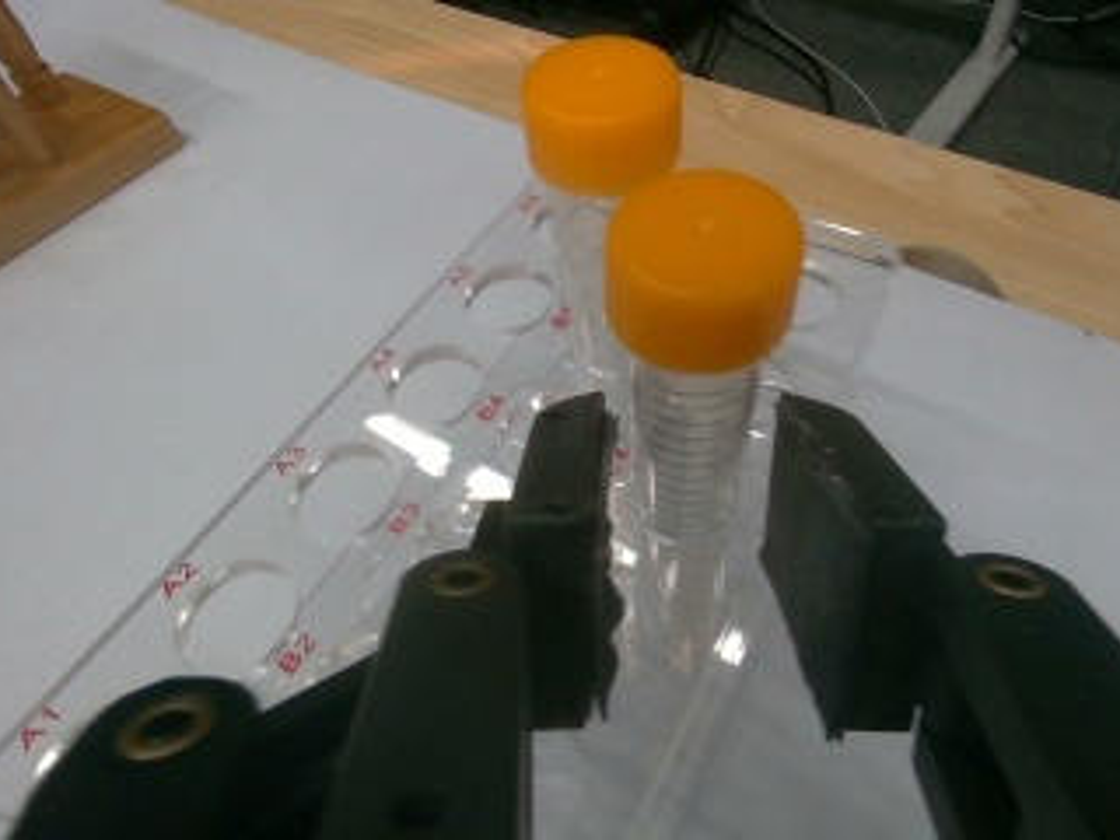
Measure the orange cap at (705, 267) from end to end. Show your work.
Actual span ~ 1.9 cm
Endpoints: (705, 173), (705, 372)
Apparent span = 372 - 173 = 199 px
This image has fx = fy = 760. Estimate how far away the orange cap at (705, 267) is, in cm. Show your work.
Depth = focal length * actual span / apparent span = 760 * 1.9 / 199 = 7.3 cm
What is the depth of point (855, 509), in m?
0.072
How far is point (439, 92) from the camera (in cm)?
35.8
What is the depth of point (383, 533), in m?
0.195
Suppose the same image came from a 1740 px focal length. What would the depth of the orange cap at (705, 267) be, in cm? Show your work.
Depth = focal length * actual span / apparent span = 1740 * 1.9 / 199 = 16.6 cm
